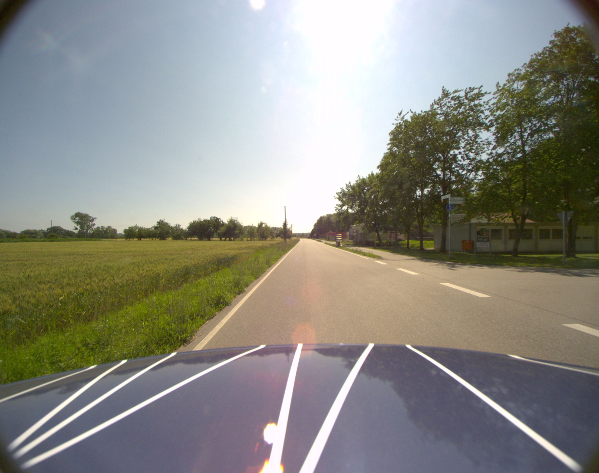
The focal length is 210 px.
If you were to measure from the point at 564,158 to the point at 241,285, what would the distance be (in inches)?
679

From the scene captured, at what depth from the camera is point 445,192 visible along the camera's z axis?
19.7 meters

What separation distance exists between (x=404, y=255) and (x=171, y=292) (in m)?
15.9

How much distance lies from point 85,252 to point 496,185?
3374 centimetres

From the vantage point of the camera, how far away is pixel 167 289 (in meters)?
6.26

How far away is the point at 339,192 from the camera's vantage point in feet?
131

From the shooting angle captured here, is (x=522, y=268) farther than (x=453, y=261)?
No

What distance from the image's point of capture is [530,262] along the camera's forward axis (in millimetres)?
12130

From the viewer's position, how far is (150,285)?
5.65 metres

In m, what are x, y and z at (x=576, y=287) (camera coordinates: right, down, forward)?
(8.10, 1.43, 6.18)

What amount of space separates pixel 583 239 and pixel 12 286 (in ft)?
124

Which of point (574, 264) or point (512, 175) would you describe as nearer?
point (574, 264)

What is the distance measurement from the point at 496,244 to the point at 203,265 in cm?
2595

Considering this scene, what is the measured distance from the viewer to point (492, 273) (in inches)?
344

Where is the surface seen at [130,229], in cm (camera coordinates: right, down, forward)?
(-5863, -329, 7255)

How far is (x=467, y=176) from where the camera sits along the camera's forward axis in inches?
774

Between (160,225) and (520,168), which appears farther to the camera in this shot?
(160,225)

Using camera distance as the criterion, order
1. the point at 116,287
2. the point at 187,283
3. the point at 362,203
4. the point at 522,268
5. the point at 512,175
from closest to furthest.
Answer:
the point at 116,287 → the point at 187,283 → the point at 522,268 → the point at 512,175 → the point at 362,203

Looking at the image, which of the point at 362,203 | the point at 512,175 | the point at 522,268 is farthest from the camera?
the point at 362,203

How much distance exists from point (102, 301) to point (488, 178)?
849 inches

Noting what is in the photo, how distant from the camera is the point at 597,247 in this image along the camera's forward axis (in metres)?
20.8

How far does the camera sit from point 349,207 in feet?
143

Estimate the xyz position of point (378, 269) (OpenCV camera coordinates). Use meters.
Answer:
(3.74, 1.47, 10.11)
